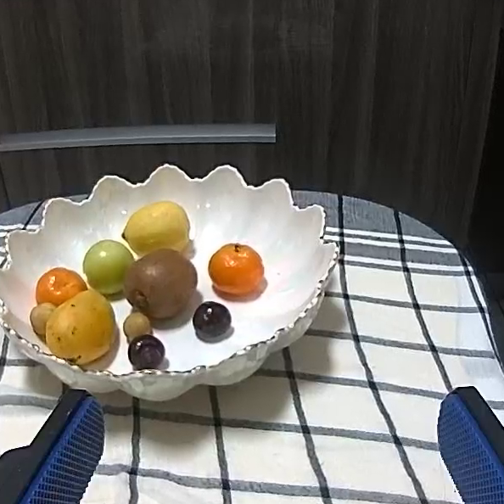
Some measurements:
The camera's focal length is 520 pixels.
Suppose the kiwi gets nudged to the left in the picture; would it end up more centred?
No

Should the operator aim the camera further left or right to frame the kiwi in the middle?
Left

